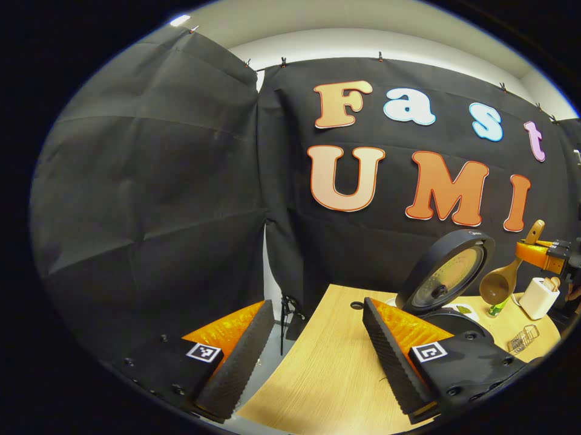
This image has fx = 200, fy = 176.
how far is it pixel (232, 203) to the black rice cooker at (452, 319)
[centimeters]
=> approximately 89.2 cm
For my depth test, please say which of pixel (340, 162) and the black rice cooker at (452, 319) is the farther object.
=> pixel (340, 162)
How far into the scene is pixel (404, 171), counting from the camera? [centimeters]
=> approximately 65.1 cm
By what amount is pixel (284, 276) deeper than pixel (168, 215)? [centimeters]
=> approximately 58.8 cm
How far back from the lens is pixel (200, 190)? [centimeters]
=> approximately 62.8 cm
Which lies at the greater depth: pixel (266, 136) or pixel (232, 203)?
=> pixel (266, 136)
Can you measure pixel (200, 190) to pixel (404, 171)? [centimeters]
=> approximately 77.8 cm
